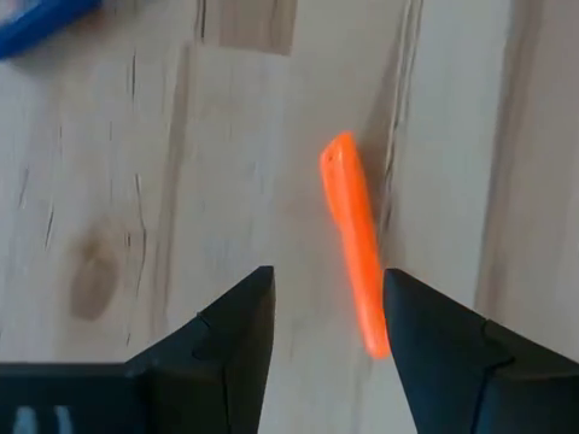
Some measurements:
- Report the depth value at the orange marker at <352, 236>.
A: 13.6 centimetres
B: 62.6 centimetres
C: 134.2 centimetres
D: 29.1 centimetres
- A
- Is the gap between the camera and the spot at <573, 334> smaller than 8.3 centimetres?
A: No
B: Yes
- A
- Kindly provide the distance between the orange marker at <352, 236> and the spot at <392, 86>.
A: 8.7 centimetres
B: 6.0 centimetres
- B
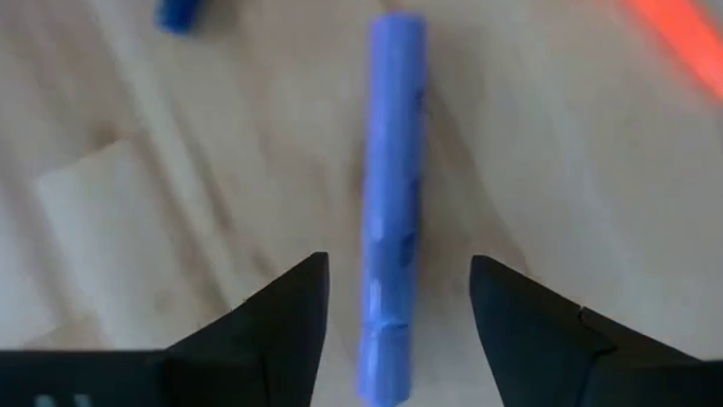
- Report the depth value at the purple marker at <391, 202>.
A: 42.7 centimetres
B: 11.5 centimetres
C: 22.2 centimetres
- B
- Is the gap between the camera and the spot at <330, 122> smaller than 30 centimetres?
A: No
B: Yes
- B
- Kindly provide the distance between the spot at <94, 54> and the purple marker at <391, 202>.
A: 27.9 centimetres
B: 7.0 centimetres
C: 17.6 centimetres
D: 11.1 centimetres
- D
